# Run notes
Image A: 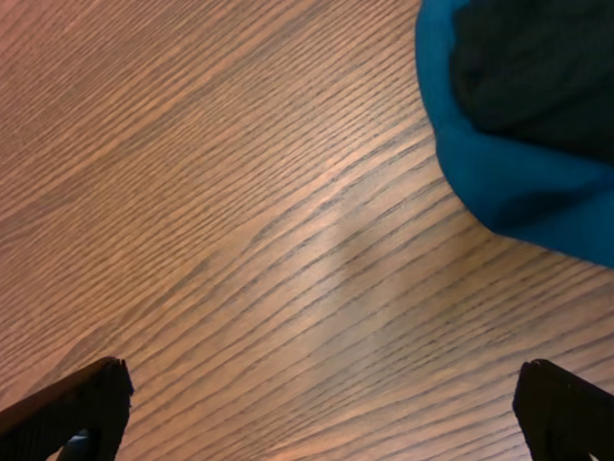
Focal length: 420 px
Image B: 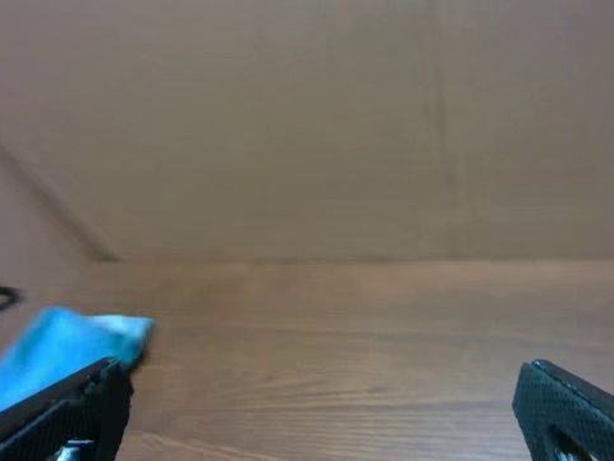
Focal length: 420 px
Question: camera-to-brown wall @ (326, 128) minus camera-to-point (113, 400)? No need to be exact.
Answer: 547 mm.

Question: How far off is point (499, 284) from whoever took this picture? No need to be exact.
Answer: 678 mm.

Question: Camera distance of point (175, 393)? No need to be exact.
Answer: 738 mm.

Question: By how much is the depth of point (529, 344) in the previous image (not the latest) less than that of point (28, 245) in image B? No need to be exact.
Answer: 775 mm.

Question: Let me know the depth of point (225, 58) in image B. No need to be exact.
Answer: 604 mm.

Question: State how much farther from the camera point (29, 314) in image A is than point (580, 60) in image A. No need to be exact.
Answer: 133 mm.

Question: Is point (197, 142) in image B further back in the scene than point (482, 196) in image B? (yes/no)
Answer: Yes.

